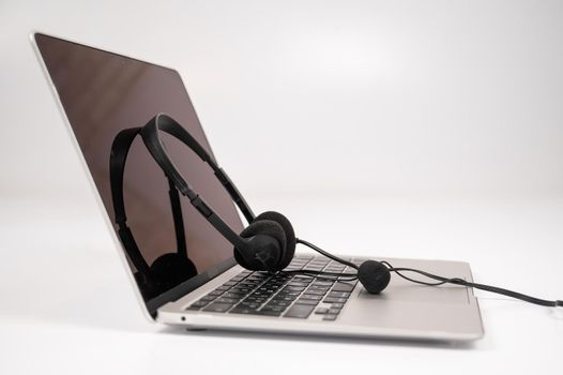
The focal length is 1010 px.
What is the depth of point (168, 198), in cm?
75.7
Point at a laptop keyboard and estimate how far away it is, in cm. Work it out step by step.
Position in the image: (282, 291)
Edges: (187, 309), (354, 285)
Size in pixels = sqrt((354 - 187)^2 + (309 - 285)^2) = 169 px
Real size ≈ 11.2 cm
Depth = focal length * real size / size in pixels = 1010 * 11.2 / 169 = 66.9 cm
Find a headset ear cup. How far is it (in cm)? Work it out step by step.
Position in the image: (287, 235)
Edges: (273, 211), (290, 261)
Size in pixels = sqrt((290 - 273)^2 + (261 - 211)^2) = 53 px
Real size ≈ 4.0 cm
Depth = focal length * real size / size in pixels = 1010 * 4.0 / 53 = 76.2 cm
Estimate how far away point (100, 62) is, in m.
0.748
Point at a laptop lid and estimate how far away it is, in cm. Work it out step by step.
Position in the image: (145, 185)
Edges: (80, 44), (202, 282)
Size in pixels = sqrt((202 - 80)^2 + (282 - 44)^2) = 267 px
Real size ≈ 19.5 cm
Depth = focal length * real size / size in pixels = 1010 * 19.5 / 267 = 73.8 cm
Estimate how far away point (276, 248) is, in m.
0.711
